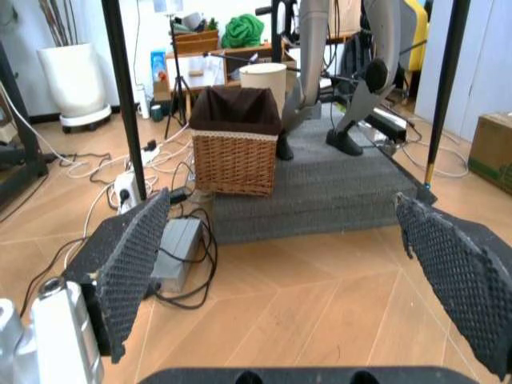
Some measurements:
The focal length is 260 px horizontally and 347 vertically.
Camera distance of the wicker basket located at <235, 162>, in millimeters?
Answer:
928 mm.
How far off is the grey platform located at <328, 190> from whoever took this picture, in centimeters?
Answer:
99.0 cm.
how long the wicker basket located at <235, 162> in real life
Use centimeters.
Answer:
28.4 cm.
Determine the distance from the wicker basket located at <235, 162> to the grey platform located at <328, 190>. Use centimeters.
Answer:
36.4 cm.
